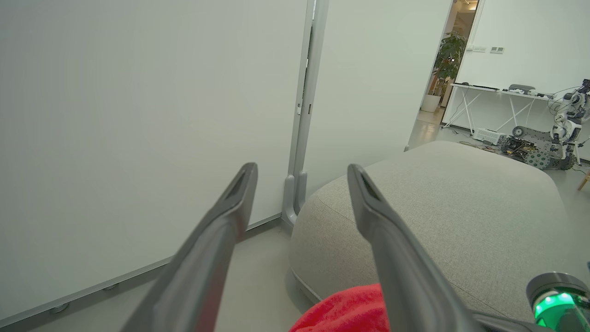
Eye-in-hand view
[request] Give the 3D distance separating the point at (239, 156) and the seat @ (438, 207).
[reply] 520 mm.
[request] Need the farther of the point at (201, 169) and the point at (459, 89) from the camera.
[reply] The point at (459, 89).
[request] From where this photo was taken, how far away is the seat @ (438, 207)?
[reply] 491 mm.
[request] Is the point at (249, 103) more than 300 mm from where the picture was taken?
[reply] Yep.
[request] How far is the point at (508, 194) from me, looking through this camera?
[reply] 593 mm.
